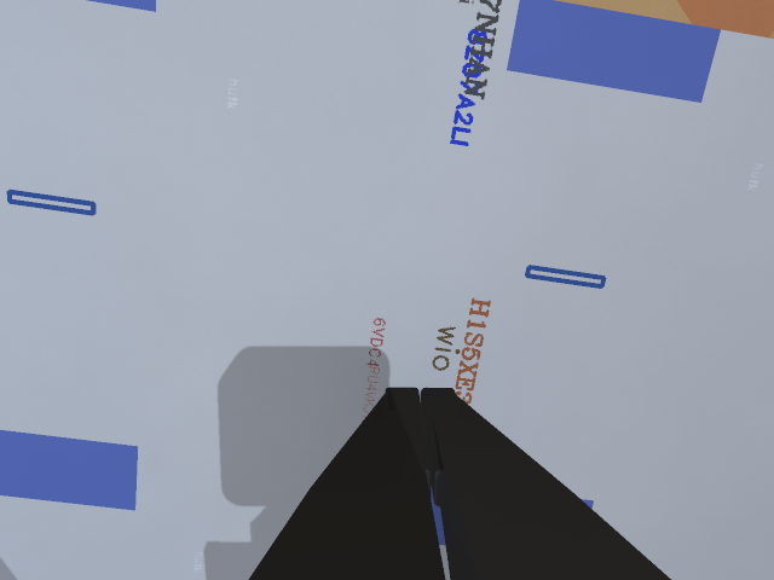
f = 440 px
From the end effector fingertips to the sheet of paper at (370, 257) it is 45 millimetres.
